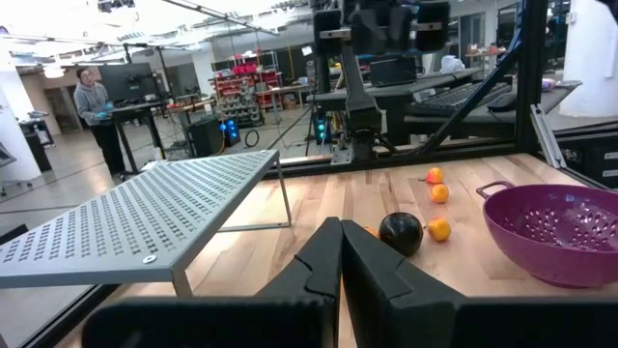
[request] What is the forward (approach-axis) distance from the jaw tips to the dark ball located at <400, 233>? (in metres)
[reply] The dark ball located at <400, 233> is 0.257 m ahead.
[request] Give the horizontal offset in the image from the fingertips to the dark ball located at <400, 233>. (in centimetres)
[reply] Looks like 10.2 cm right.
